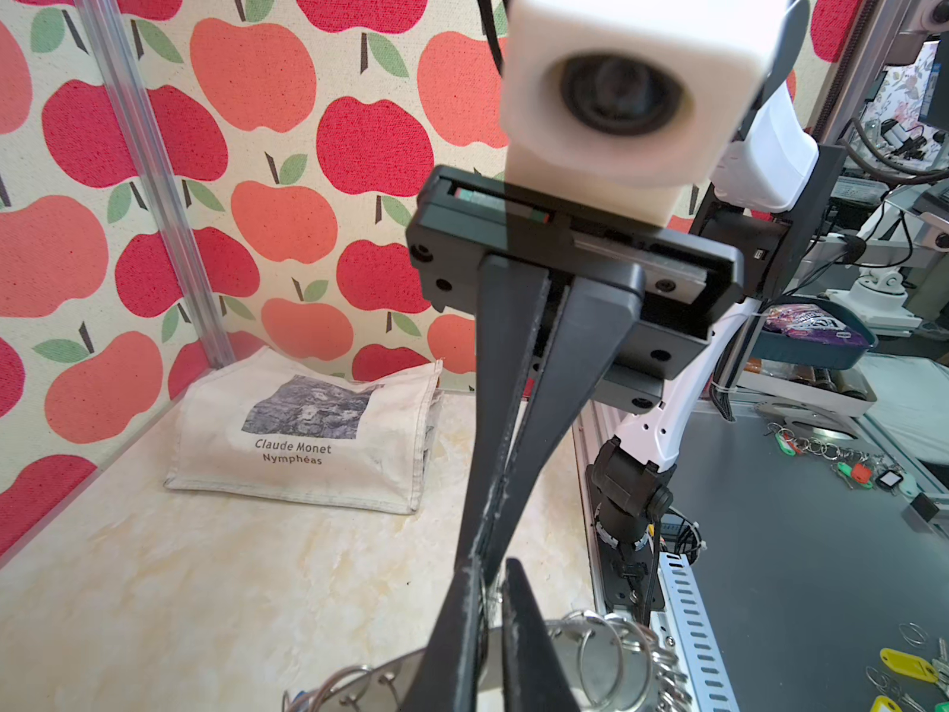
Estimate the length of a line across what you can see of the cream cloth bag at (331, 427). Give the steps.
Physical span ≈ 35.5 cm
Opposite edges: (182, 411), (431, 438)
Apparent span = √((431 - 182)² + (438 - 411)²) = 250 px
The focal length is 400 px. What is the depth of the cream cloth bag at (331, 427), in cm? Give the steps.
Depth = focal length · physical span / apparent span = 400 · 35.5 / 250 = 56.8 cm
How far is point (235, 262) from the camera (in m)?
0.749
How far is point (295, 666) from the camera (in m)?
0.409
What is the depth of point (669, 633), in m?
0.448
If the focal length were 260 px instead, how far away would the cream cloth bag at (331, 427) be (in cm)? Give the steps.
Depth = focal length · physical span / apparent span = 260 · 35.5 / 250 = 36.9 cm
